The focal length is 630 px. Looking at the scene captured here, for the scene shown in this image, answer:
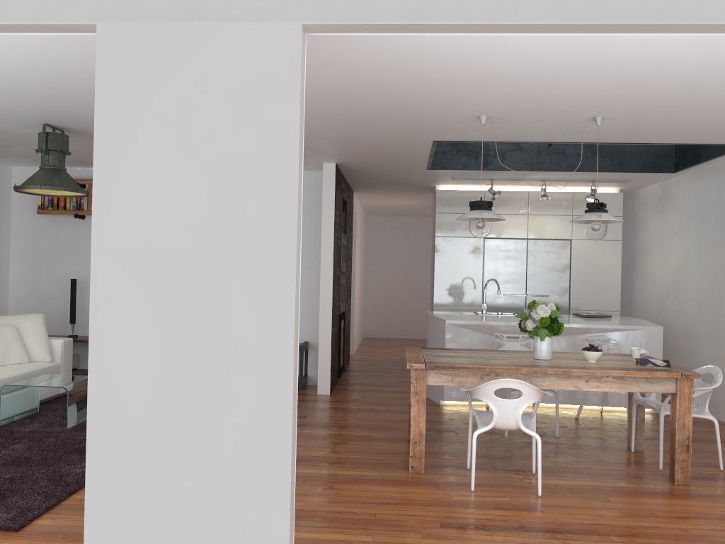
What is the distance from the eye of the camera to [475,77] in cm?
373

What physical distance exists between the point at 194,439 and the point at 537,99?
3.09 m

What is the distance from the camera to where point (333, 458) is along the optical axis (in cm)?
448

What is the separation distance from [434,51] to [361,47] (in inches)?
15.2

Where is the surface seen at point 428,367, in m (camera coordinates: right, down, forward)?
(0.44, 0.64, 4.16)

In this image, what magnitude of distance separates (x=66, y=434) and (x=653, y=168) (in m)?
6.30

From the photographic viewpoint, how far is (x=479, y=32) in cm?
238

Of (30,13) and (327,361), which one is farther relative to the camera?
(327,361)

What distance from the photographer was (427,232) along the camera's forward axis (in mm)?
12829

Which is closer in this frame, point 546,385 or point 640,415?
point 546,385

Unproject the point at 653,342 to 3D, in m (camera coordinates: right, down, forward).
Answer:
(2.87, 0.69, 6.19)

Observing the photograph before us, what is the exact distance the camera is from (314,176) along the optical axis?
24.2 ft

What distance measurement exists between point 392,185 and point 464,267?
1.46m

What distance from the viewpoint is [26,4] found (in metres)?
2.52

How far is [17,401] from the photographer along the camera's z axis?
5282mm

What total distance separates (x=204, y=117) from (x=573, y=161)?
17.9 feet

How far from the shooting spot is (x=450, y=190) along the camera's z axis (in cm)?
823

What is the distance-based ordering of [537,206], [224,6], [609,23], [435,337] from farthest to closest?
[537,206], [435,337], [224,6], [609,23]

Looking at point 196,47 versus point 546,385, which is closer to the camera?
point 196,47

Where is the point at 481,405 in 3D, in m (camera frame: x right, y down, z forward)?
(1.21, 1.37, 6.43)

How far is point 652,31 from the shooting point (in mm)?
2335

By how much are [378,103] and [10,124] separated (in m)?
3.22

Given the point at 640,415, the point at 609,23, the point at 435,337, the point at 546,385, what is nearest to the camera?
the point at 609,23
